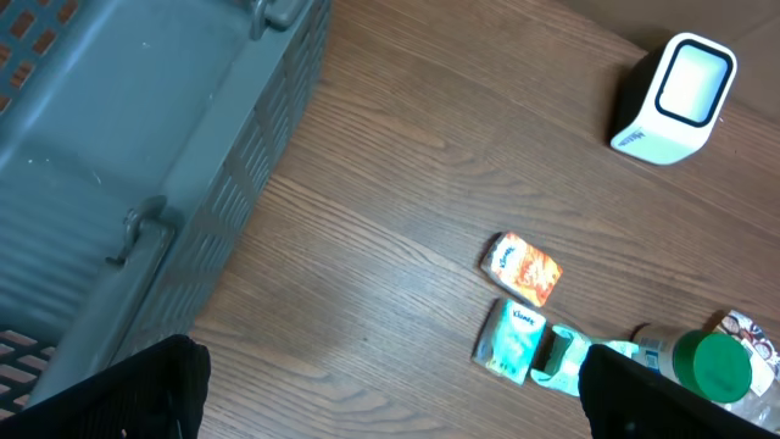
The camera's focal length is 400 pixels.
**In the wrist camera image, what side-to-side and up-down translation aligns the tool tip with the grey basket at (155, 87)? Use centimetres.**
left by 23.8 and up by 1.9

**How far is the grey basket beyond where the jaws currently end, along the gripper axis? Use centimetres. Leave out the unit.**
34.1

